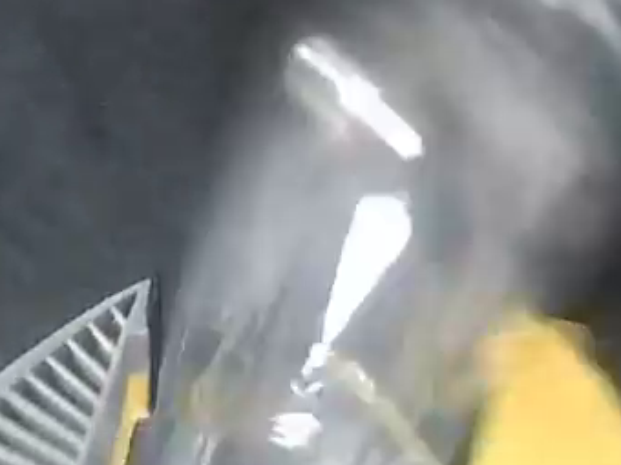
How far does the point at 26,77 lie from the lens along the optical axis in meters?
0.15

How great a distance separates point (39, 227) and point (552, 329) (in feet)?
0.32

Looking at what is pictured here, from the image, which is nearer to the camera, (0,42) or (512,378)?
(512,378)

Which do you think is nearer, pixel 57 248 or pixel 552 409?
pixel 552 409

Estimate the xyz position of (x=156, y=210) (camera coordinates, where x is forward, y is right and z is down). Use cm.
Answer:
(15.0, -2.8, -0.4)

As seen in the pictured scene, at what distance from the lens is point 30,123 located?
0.498 feet

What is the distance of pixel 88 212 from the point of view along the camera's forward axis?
0.15 m

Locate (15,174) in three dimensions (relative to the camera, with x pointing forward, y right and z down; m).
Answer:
(0.157, -0.057, -0.011)

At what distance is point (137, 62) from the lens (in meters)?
0.14

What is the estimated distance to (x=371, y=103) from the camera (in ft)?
0.39

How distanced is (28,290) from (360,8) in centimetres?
9.3

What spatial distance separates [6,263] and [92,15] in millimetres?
57

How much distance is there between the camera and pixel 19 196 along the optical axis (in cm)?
15.9

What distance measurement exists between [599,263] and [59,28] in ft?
0.32

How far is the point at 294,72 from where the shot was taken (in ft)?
0.40

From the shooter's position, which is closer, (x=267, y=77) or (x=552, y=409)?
(x=552, y=409)

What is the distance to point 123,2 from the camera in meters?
0.14
